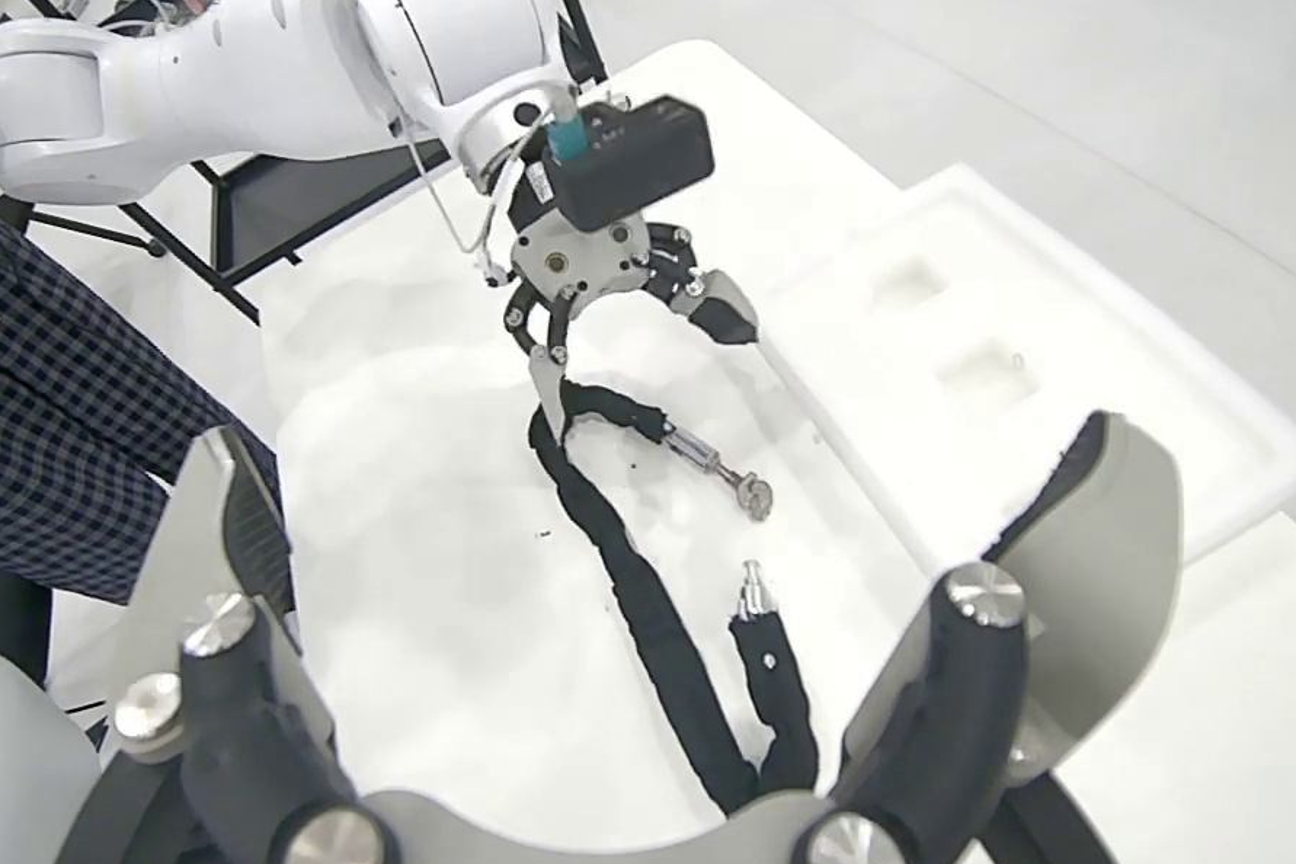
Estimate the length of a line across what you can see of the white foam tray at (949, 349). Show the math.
Physical span ≈ 21.2 cm
Edges: (877, 507), (1150, 306)
Span in the image = √((1150 − 877)² + (507 − 306)²) = 339 px
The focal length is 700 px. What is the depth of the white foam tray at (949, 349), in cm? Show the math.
Distance from the camera = focal length × physical span / span in the image = 700 × 21.2 / 339 = 43.8 cm
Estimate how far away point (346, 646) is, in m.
0.515
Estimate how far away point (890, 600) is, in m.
0.417
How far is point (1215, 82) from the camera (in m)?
1.265
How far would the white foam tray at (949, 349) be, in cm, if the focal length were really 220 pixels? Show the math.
Distance from the camera = focal length × physical span / span in the image = 220 × 21.2 / 339 = 13.8 cm
